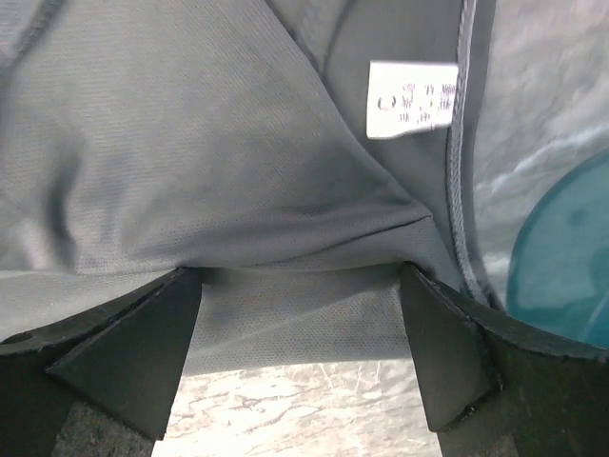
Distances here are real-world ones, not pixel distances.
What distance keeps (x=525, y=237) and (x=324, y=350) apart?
0.103 meters

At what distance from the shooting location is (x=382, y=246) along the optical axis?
15.2cm

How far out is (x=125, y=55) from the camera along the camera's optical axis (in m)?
0.125

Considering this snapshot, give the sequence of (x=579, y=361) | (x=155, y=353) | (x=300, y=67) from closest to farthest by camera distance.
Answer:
(x=579, y=361)
(x=155, y=353)
(x=300, y=67)

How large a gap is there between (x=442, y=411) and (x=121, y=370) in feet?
0.272

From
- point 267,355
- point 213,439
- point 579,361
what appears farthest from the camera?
point 213,439

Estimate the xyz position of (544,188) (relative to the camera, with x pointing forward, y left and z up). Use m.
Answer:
(0.155, -0.097, 0.016)

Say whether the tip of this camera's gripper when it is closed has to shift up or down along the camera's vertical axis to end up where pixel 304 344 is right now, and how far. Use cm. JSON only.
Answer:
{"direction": "down", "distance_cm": 3.5}

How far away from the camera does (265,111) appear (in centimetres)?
13.5

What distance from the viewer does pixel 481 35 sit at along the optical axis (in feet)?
0.421

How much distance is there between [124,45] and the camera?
0.404ft

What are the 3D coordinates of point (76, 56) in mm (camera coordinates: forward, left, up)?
(124, 79, 57)

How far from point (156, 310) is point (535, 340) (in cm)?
9.5

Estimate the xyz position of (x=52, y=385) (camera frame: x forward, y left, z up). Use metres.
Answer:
(0.066, 0.046, -0.028)

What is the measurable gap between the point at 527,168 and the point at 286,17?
11.0cm

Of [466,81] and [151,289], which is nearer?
[151,289]

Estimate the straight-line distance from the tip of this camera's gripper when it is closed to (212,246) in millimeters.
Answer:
36

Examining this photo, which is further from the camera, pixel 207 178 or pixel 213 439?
pixel 213 439

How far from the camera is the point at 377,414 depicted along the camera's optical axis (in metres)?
0.209

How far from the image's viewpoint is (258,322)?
0.164 m

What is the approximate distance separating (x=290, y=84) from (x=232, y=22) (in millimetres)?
27

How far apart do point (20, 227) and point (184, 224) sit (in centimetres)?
6.3

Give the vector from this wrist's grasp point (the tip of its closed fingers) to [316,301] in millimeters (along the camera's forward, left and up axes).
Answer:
(15, -7, -14)

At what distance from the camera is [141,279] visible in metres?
0.157

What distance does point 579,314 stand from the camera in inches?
7.31

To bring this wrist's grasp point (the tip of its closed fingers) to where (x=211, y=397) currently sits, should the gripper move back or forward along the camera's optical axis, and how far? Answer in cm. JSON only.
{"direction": "forward", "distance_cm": 4.7}

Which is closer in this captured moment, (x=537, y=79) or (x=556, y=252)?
(x=537, y=79)
